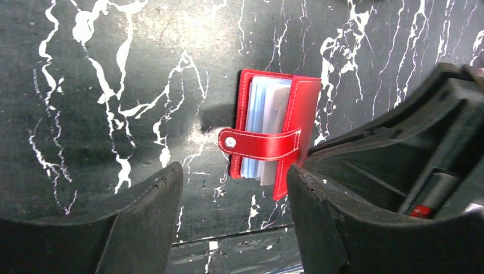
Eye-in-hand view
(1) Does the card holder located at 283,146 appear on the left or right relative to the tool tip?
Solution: Should be right.
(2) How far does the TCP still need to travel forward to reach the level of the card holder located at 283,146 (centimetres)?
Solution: Around 3.8 centimetres forward.
